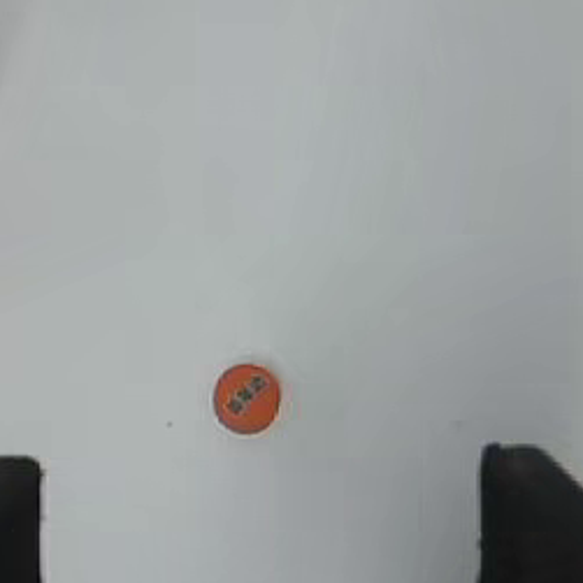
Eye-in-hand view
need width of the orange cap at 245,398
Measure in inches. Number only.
1.1
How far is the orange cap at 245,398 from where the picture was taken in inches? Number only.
19.4
